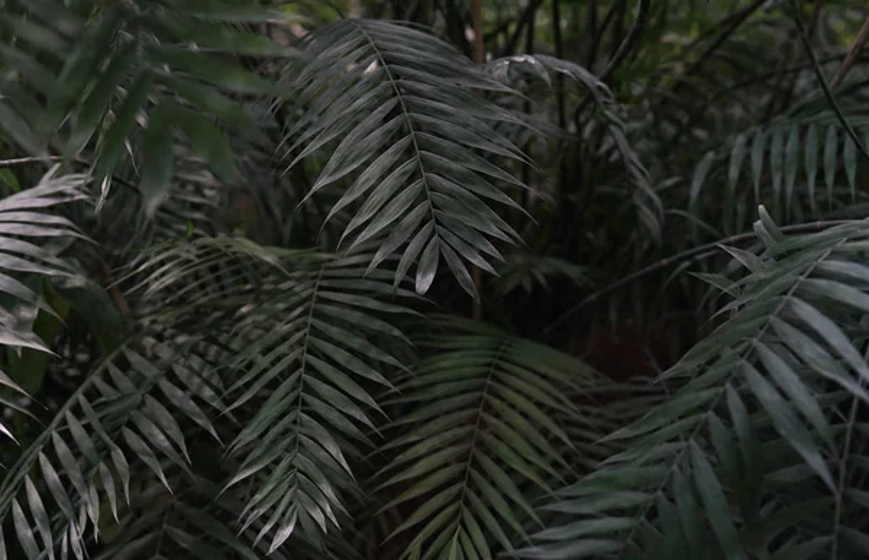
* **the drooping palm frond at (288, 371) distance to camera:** 2.1 m.
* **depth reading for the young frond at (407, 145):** 1.8 m.
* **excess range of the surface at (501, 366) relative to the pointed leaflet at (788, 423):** 0.7 m.
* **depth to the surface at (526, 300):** 2.5 m.
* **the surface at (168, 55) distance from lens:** 1.4 m.
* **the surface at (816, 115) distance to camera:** 2.2 m.
